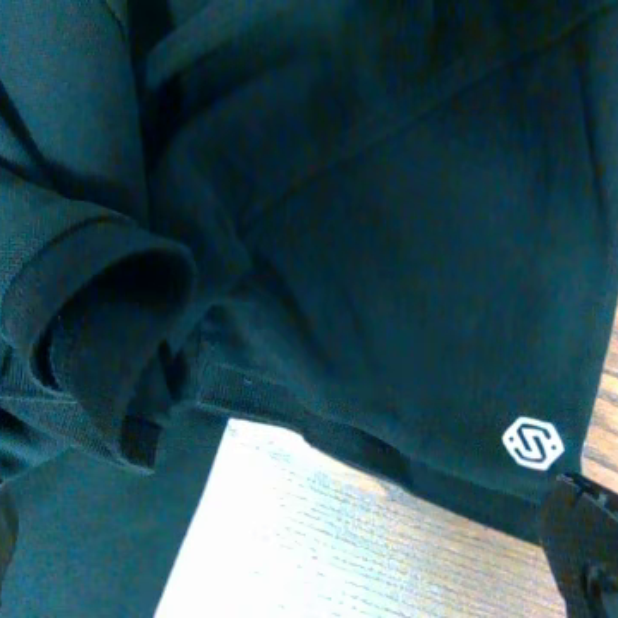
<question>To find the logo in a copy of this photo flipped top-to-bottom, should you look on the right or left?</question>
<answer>Right.</answer>
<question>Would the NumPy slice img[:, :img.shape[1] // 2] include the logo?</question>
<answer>No.</answer>
